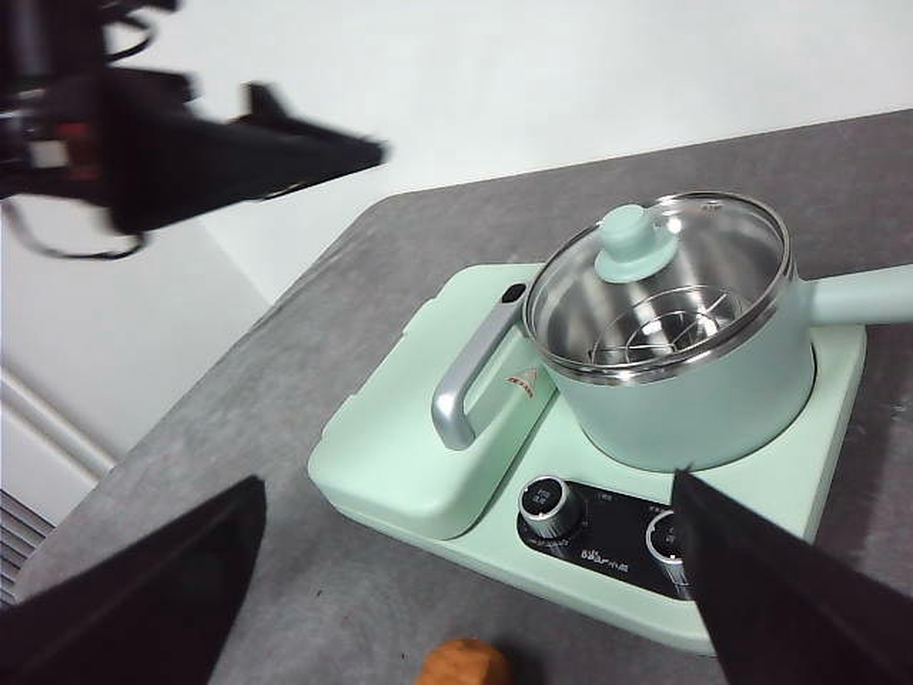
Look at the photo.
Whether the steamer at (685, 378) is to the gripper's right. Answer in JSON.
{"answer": true}
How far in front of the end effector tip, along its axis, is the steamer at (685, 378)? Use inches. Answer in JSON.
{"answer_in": 8}
